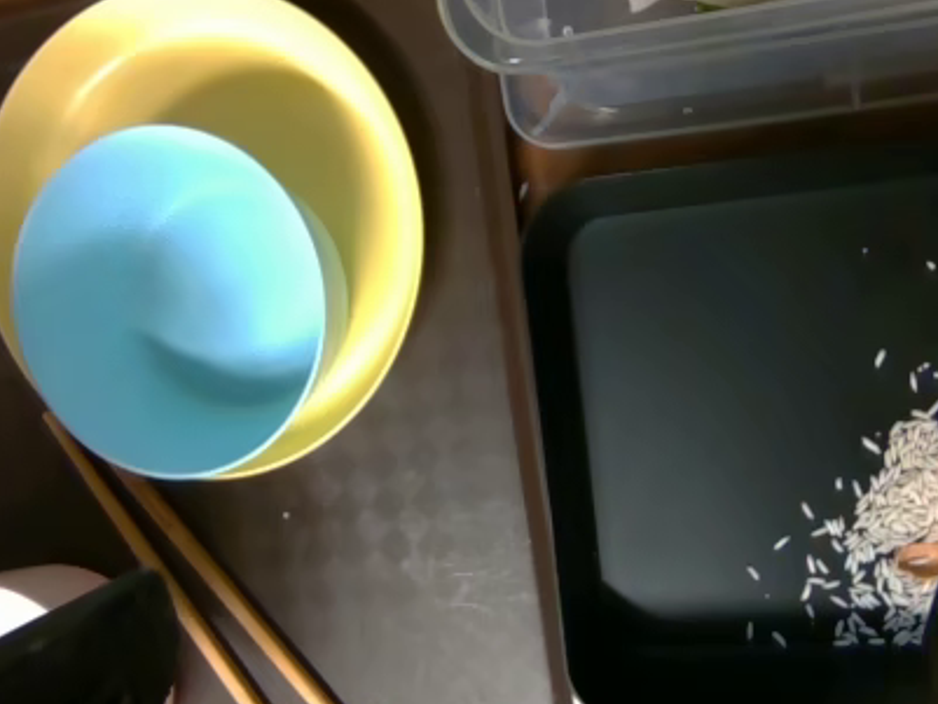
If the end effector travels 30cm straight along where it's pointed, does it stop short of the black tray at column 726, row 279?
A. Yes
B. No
B. No
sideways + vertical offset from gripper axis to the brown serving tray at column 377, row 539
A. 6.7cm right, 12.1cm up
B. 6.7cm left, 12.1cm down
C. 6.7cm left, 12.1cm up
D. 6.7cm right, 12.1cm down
B. 6.7cm left, 12.1cm down
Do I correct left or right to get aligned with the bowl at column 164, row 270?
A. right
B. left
B. left
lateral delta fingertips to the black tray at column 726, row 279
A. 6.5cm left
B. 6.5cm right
B. 6.5cm right
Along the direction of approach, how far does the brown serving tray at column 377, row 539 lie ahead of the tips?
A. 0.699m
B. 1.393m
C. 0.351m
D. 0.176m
D. 0.176m
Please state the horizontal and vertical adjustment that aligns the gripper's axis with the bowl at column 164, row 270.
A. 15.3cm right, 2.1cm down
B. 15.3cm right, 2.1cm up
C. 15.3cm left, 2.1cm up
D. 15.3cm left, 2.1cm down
D. 15.3cm left, 2.1cm down
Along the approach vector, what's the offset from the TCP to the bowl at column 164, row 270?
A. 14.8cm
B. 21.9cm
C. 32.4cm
B. 21.9cm
